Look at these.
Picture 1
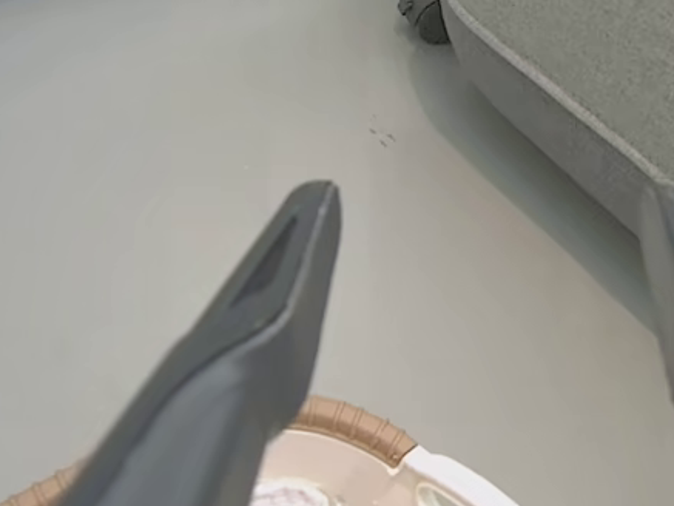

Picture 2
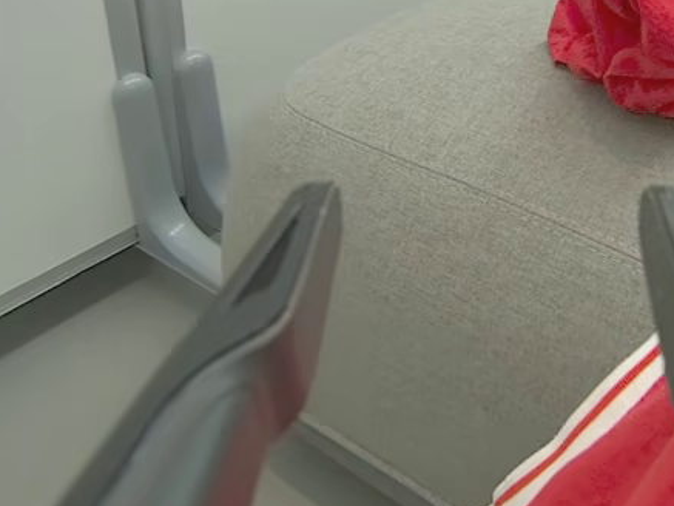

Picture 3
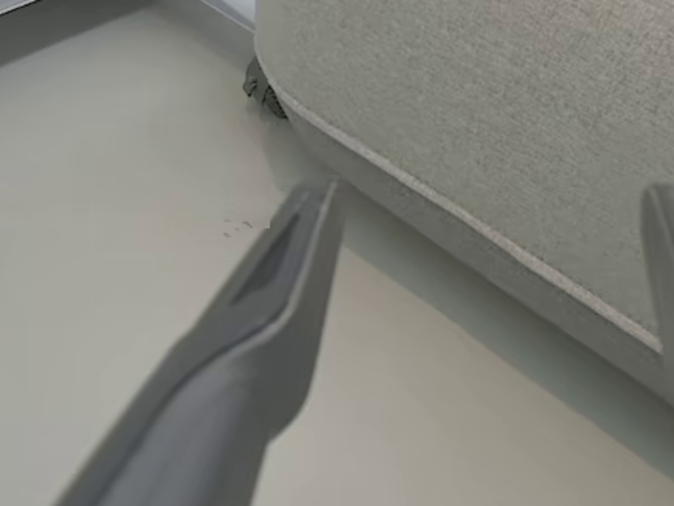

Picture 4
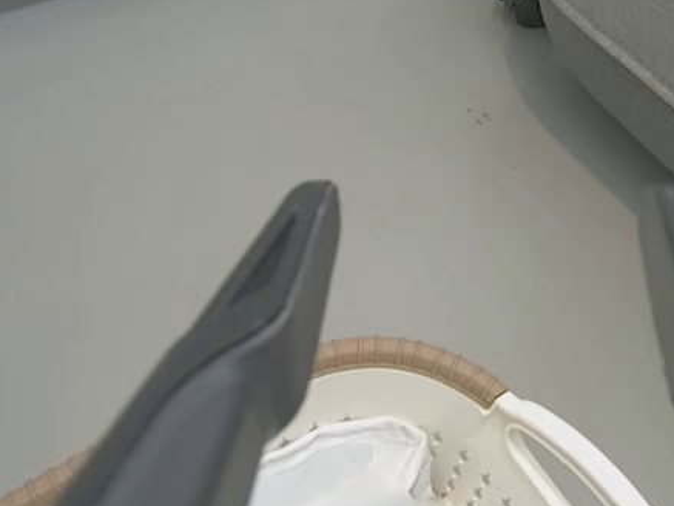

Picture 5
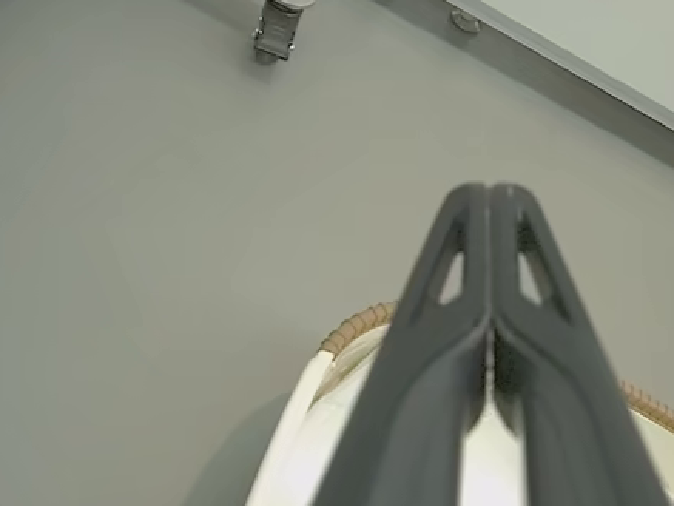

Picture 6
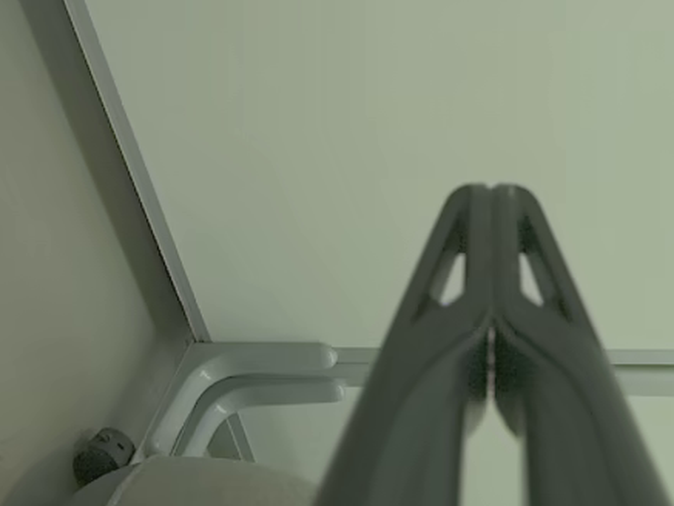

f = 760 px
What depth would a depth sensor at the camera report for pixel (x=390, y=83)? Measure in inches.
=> It's roughly 27.5 inches from the lens.
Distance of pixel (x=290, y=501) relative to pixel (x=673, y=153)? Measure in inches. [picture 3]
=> Approximately 11.2 inches.
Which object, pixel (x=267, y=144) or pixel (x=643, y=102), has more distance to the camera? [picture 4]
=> Pixel (x=267, y=144) is the farther one.
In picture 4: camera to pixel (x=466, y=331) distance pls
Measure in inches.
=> It's 18.3 inches away.
